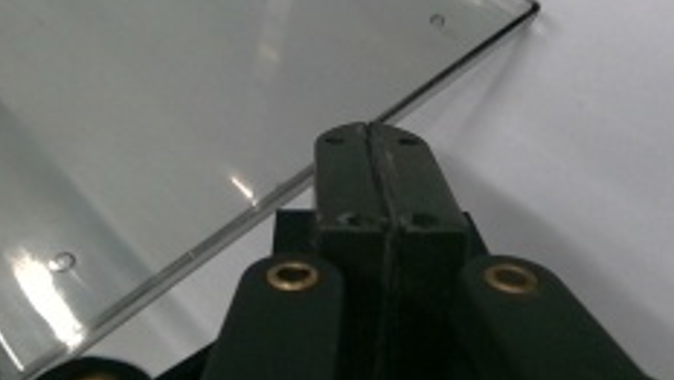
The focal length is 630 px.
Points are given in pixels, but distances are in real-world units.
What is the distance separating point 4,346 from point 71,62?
0.243 feet

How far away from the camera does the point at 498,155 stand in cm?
13.0

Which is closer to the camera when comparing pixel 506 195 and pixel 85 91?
pixel 506 195

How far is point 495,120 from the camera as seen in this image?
0.133m

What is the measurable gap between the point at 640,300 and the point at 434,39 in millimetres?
68

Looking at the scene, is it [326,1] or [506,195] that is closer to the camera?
[506,195]

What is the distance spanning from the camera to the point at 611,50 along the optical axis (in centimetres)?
13.6

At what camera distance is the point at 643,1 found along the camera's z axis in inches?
5.53

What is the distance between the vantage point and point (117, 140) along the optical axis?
14.3 cm

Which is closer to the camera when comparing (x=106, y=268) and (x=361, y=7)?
(x=106, y=268)

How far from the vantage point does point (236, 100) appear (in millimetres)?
144

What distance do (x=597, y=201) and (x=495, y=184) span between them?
0.019 metres

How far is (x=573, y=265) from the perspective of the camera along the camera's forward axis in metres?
0.119

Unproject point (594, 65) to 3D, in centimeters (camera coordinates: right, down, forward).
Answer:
(5.5, -2.7, 13.5)

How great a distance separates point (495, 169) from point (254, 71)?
0.194 feet

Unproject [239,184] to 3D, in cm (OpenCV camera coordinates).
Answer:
(-2.1, -0.1, 13.5)

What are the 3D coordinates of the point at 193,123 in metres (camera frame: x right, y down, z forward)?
(-0.033, -0.015, 0.143)

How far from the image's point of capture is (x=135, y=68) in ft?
0.498

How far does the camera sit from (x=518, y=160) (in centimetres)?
12.9

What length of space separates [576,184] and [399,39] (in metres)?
0.050

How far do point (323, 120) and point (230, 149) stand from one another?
2.2cm
